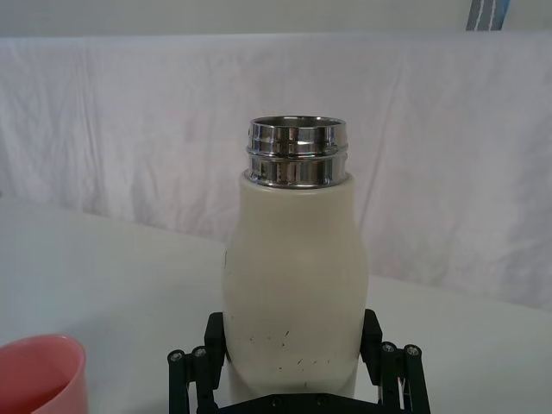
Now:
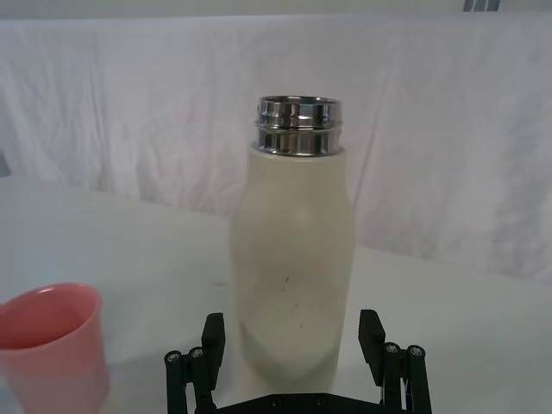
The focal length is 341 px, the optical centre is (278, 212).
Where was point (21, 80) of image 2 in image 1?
[12, 99]
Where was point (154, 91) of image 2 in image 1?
[150, 111]
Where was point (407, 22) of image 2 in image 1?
[414, 41]
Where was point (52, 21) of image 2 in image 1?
[45, 40]
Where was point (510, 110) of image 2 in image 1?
[523, 131]
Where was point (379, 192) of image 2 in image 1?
[386, 215]
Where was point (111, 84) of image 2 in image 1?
[105, 104]
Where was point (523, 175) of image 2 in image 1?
[538, 198]
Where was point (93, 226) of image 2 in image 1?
[84, 253]
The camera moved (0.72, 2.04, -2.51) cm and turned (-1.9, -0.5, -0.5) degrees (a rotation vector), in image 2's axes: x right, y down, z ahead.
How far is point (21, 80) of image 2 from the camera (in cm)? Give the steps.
In image 1: (12, 99)
Lens distortion: small
With the camera's turn undone = (12, 99) rotated by (1.9, 0.5, 0.5) degrees = (15, 85)
Parallax in x = 15 - 21 = -6 px, too small to triangulate
Depth ≈ 71.7 cm
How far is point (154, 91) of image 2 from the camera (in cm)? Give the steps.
In image 1: (150, 111)
Lens distortion: small
With the camera's turn undone = (150, 111) rotated by (1.9, 0.5, 0.5) degrees = (153, 98)
Parallax in y = 98 - 91 = 7 px, too small to triangulate
Depth ≈ 61.0 cm
